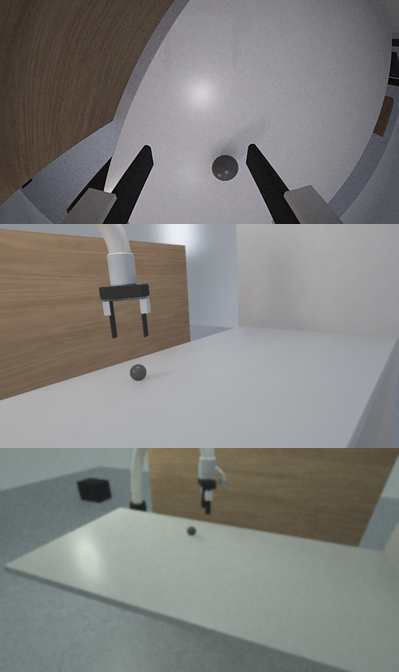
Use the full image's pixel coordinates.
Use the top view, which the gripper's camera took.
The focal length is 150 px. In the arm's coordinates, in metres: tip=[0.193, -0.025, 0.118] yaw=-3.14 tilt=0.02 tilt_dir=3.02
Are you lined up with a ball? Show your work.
Ball: at (225, 168)
Spot straight below the gripper: (197, 121)
Gap right in the picture ~ 0.036 m
Gap up in the picture ~ -0.056 m
Picture right, in the arm's axes = (cos(yaw), sin(yaw)) = (cos(-3.14), sin(-3.14)) = (-1.000, -0.002)
Picture up, in the arm's axes = (-sin(yaw), cos(yaw)) = (0.002, -1.000)
Move = gap right * picture right + gap up * picture up = 0.036 * (-1.000, -0.002) + (-0.056) * (0.002, -1.000) = (-0.036, 0.056) m
New position = tip + move = (0.193, -0.025) + (-0.036, 0.056) = (0.157, 0.031) m
Length of the move = sqrt((-0.036)**2 + 0.056**2) = 0.067 m
Lined up (within 0.02 m)? 0.067 >= 0.02, so no
